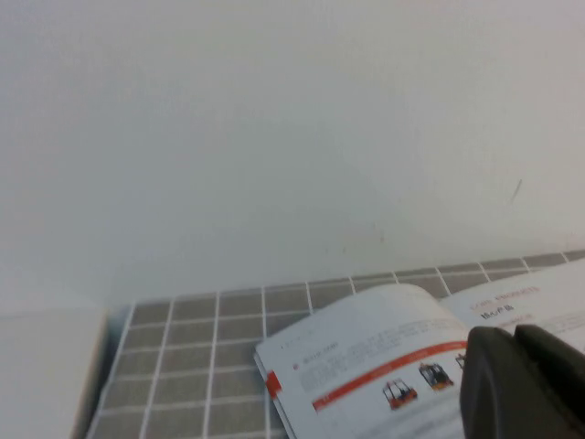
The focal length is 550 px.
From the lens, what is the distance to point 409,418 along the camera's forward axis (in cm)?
39.9

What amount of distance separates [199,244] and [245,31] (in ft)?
0.728

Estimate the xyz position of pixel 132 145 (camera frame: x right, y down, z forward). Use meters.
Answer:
(-0.146, -0.075, 0.516)

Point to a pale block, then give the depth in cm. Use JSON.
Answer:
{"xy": [46, 366], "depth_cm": 52.4}

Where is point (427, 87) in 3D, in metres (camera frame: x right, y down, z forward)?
(0.131, -0.132, 0.525)

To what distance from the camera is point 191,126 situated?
514mm

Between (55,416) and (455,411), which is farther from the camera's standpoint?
(55,416)

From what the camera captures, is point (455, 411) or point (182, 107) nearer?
point (455, 411)

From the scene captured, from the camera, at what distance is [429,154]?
561mm

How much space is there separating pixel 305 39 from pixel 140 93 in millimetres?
154

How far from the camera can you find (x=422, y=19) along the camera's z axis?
493mm

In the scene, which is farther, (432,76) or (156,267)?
(156,267)

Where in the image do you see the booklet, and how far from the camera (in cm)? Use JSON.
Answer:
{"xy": [366, 366], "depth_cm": 44.9}

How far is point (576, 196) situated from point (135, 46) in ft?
1.566

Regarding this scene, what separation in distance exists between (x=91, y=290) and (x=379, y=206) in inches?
12.63

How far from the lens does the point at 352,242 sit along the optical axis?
0.605m

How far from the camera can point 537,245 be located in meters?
0.634

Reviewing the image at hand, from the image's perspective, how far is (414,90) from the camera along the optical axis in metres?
0.525

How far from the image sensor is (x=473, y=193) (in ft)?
1.938
